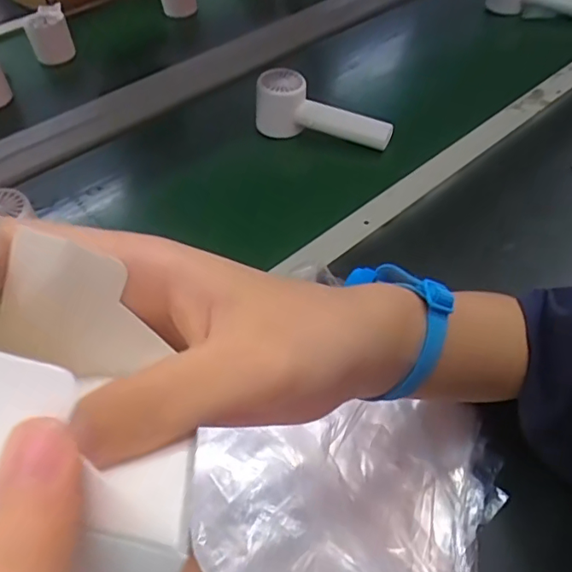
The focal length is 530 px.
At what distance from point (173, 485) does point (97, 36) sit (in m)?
0.91

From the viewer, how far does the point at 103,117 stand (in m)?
0.69

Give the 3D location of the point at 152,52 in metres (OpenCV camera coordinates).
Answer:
(-0.221, -0.386, 0.882)

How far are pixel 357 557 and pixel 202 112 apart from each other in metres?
0.49

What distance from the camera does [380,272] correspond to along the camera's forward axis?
24.2 centimetres

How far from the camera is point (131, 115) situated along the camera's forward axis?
706mm

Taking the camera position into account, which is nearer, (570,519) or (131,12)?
(570,519)

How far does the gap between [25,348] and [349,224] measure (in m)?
0.38

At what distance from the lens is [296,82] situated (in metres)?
0.58

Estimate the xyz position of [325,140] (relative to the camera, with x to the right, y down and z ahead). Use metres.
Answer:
(0.044, -0.160, 0.587)

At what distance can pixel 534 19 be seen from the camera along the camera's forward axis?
0.77m

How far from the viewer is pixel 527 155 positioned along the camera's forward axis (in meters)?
0.55

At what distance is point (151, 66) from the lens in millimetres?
895

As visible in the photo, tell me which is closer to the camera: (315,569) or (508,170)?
(315,569)

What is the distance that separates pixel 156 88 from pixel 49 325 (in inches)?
24.75

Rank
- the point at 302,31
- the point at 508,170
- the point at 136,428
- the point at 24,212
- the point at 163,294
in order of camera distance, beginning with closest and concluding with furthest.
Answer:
the point at 136,428 < the point at 163,294 < the point at 24,212 < the point at 508,170 < the point at 302,31

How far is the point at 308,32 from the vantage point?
103.6 cm

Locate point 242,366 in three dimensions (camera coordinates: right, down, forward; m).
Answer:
(-0.011, 0.020, 0.131)

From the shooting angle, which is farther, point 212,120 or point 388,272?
point 212,120

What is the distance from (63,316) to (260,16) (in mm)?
947

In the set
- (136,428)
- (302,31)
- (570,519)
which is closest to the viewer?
(136,428)

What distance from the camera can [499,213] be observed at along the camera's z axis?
0.51m

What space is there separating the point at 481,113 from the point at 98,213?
0.84m
